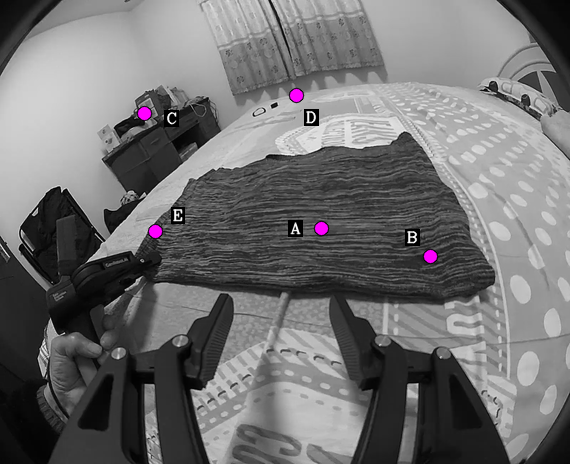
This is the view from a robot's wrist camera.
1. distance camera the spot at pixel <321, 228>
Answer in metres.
That's 0.203 m.
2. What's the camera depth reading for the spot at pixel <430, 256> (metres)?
Estimated at 0.141 m.
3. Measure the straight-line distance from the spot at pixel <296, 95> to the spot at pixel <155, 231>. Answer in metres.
Estimated: 1.114 m.
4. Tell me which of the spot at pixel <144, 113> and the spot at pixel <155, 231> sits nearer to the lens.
The spot at pixel <155, 231>, I think.
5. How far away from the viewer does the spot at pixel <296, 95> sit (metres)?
Depth: 1.011 m.
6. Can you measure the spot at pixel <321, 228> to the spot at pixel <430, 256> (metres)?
It comes to 0.103 m.
